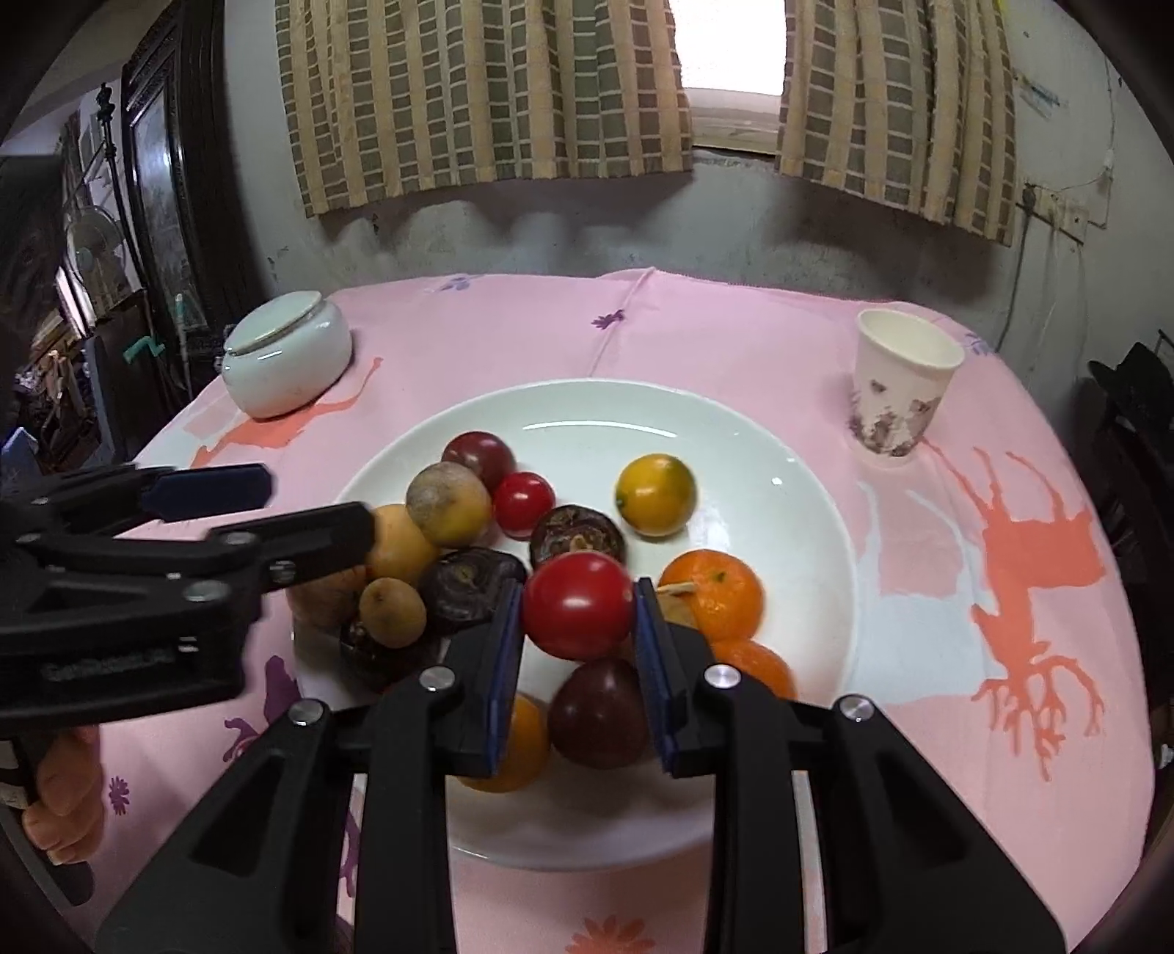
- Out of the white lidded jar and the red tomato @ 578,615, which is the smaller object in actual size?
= red tomato
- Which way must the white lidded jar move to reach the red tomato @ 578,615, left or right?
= right
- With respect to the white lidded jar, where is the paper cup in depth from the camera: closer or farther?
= closer
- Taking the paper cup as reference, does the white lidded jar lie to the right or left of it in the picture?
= left
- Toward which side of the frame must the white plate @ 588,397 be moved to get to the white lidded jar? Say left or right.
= left
